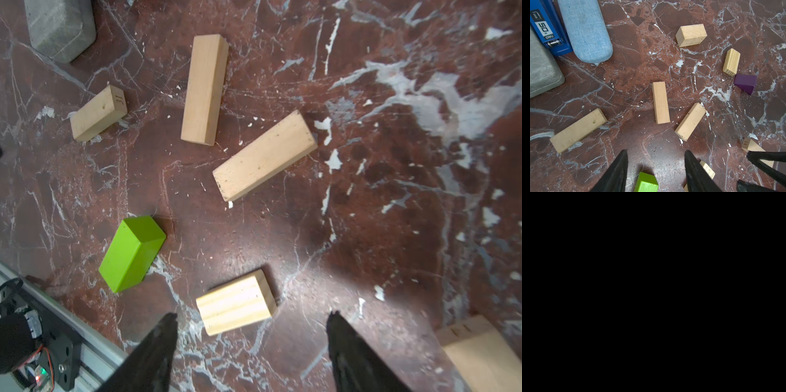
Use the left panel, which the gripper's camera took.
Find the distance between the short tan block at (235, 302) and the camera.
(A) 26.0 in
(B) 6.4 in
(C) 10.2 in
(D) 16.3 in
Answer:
B
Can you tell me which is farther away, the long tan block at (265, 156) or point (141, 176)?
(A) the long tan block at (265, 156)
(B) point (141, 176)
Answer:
B
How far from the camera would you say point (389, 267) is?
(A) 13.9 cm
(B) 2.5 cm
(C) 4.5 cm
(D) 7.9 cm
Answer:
A
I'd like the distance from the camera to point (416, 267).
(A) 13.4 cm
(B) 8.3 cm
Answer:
A
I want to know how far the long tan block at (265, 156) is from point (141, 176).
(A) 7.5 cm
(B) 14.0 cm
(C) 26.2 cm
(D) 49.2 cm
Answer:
B
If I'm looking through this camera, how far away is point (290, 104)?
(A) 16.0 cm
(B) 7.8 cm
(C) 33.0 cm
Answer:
A
